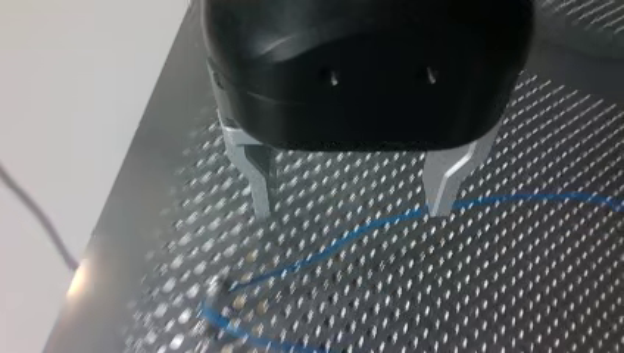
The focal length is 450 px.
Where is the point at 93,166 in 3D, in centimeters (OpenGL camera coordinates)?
(-19.7, 2.1, -39.6)

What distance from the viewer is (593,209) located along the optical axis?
518 mm

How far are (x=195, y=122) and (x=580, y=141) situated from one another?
0.457 meters

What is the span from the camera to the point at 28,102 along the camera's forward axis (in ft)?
1.326

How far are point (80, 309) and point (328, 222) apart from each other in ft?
0.722

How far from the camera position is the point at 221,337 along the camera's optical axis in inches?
14.48

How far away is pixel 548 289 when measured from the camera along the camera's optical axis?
463 mm

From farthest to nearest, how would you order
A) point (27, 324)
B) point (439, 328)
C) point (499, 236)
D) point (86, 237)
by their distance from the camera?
point (499, 236), point (439, 328), point (86, 237), point (27, 324)

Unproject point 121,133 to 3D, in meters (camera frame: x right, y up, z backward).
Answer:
(-0.180, 0.053, -0.414)

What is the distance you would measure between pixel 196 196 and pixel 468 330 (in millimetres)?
284

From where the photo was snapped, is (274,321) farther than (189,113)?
No

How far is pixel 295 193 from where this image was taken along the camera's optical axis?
0.432 meters

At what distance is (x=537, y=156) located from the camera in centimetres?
52.6

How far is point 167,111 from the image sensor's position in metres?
0.431

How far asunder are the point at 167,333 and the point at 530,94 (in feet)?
1.621

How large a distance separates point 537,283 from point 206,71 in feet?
1.324

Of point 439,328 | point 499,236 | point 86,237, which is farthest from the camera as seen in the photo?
point 499,236

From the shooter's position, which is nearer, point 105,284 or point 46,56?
point 105,284

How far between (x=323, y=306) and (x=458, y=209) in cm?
18.1

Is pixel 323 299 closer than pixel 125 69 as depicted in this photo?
Yes

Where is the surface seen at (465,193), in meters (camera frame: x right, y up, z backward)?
(0.160, -0.003, -0.482)

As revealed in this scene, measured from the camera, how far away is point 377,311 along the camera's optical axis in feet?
1.348

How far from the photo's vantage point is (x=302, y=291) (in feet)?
1.307
